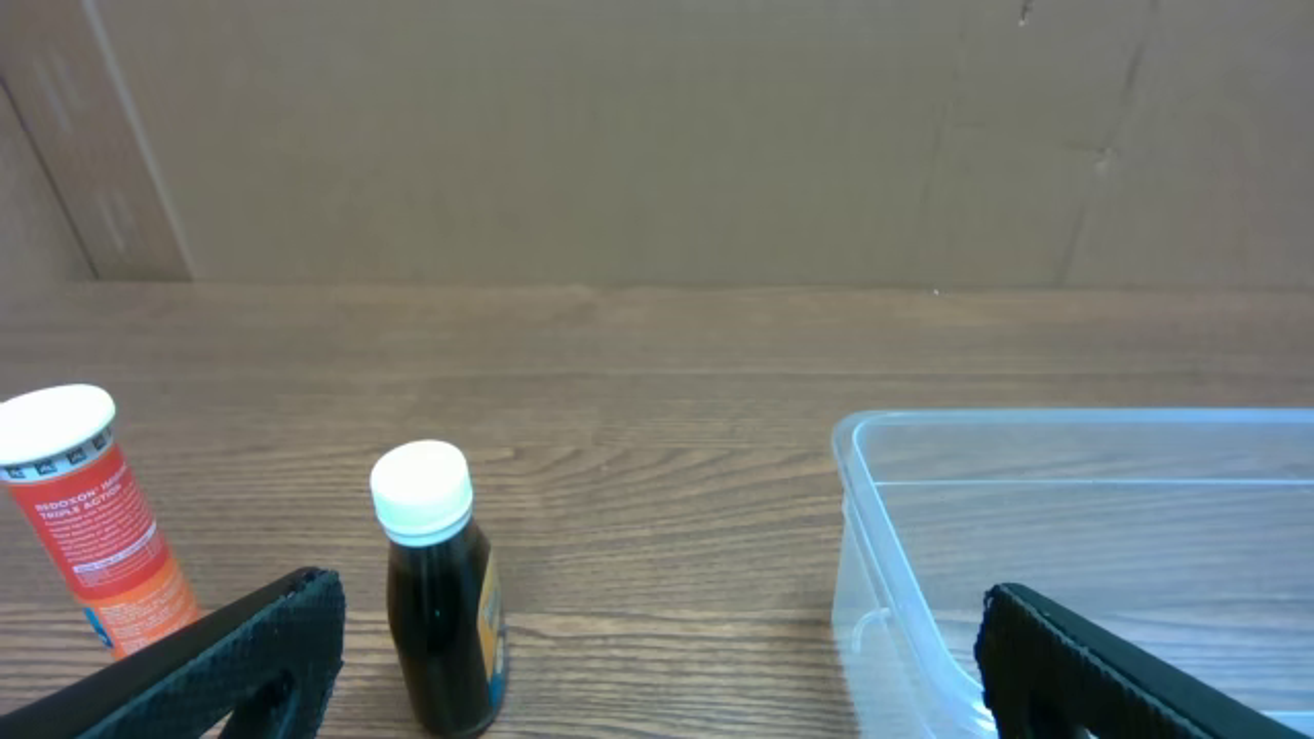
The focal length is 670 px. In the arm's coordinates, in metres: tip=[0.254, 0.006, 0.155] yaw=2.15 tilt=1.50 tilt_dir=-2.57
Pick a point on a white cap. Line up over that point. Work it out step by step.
White cap: at (54, 423)
Where the gripper would land: below the image
Offset right in the image ≈ -0.169 m
Offset up in the image ≈ 0.089 m
Image right, in the arm's axes = (cos(yaw), sin(yaw)) = (cos(2.15), sin(2.15)) = (-0.547, 0.837)
Image up, in the arm's axes = (-sin(yaw), cos(yaw)) = (-0.837, -0.547)
Move = offset right × image right + offset up × image up = -0.169 × (-0.547, 0.837) + 0.089 × (-0.837, -0.547) = (0.018, -0.190) m
New position = tip + move = (0.254, 0.006) + (0.018, -0.190) = (0.272, -0.184) m
Length of the move = √(0.018² + (-0.190)²) = 0.191 m
Lined up before moving (within 0.02 m)? 0.191 ≥ 0.02, so no
